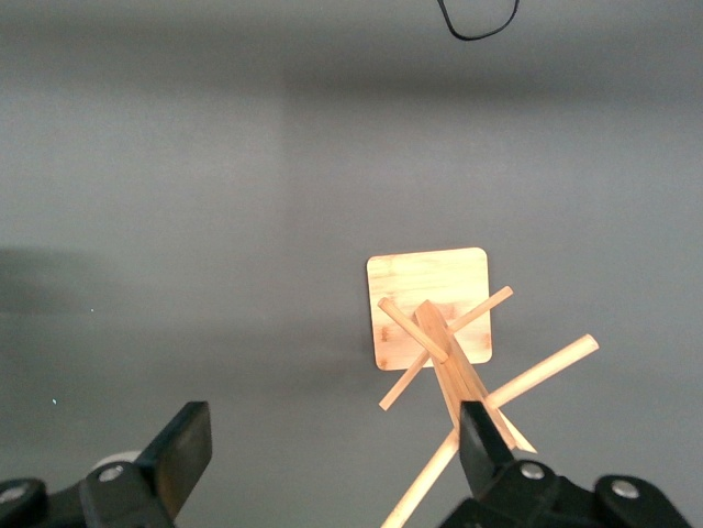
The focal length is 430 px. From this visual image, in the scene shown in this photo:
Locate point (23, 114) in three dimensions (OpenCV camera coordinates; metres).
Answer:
(-0.459, -0.209, 0.584)

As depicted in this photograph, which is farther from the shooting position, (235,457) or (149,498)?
(235,457)

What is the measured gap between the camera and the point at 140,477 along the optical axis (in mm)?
104

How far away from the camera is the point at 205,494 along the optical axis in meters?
0.641

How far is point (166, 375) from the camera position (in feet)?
2.036

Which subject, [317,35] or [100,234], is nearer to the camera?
[317,35]

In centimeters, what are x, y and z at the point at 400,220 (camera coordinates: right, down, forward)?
(6.2, -6.1, 57.8)

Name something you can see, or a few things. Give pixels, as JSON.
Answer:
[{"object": "wooden rack", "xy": [433, 330]}]

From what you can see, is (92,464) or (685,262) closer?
(685,262)

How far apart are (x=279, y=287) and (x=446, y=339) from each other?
0.271m

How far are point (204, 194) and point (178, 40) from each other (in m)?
0.205

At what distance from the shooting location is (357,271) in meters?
0.589

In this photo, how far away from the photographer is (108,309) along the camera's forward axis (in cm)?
61.2

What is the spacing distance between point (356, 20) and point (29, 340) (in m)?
0.652

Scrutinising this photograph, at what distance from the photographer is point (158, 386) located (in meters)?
0.623

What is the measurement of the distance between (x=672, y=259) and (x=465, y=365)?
0.416m

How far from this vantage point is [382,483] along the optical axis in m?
0.626

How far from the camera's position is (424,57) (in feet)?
1.808
